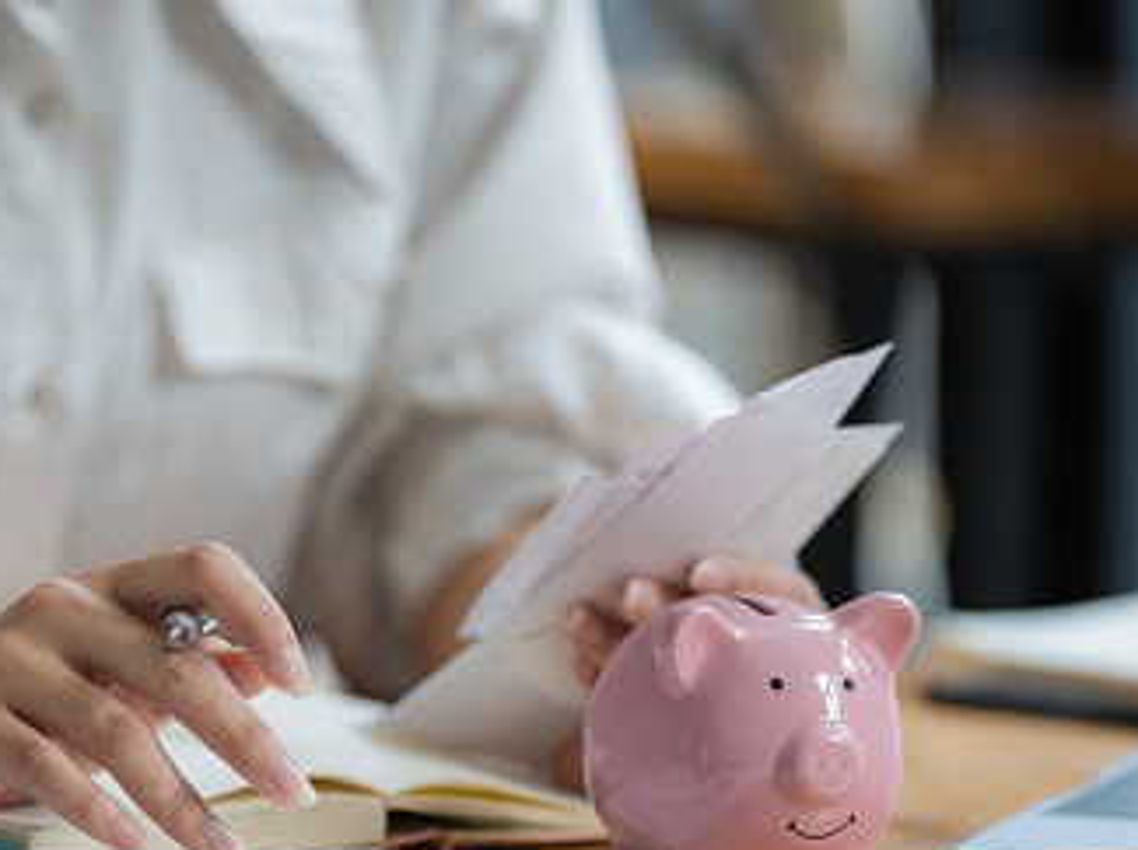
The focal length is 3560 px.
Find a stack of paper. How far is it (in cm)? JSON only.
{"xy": [653, 540], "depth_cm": 103.9}
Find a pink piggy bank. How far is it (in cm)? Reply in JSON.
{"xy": [751, 746], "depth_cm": 95.5}
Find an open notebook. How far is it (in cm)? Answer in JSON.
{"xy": [327, 823], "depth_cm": 104.5}
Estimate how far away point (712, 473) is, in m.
1.016
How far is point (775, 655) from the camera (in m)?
0.960
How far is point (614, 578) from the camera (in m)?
1.052
